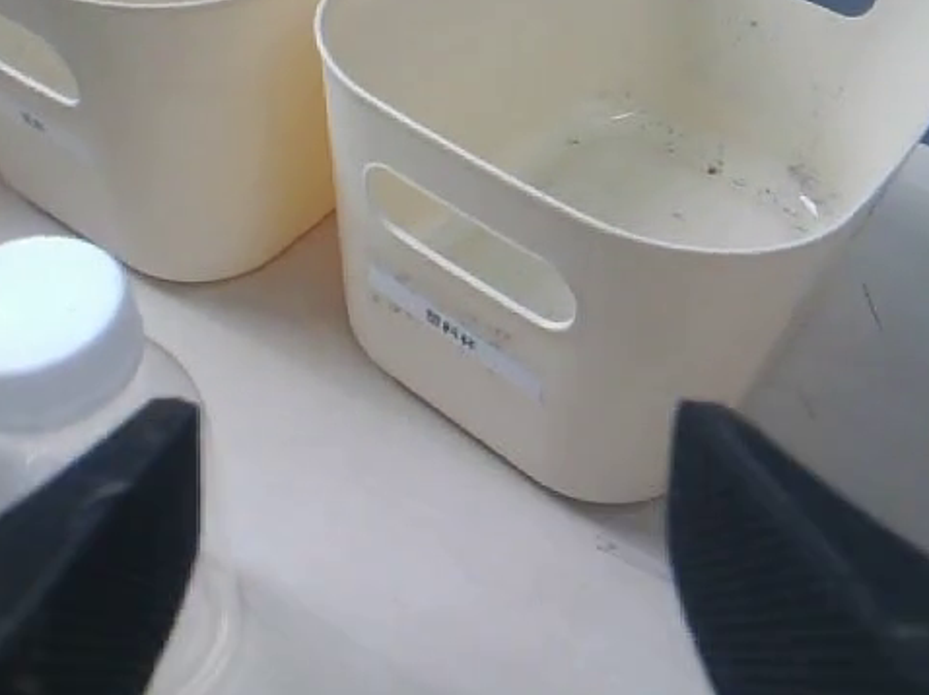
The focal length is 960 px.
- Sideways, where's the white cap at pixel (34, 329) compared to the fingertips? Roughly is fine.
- My estimate is 3 in to the left.
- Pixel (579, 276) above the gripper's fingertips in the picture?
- Yes.
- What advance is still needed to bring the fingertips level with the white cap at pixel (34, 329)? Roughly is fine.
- 3 in forward.
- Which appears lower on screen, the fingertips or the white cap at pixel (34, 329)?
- The fingertips are lower in the photo.
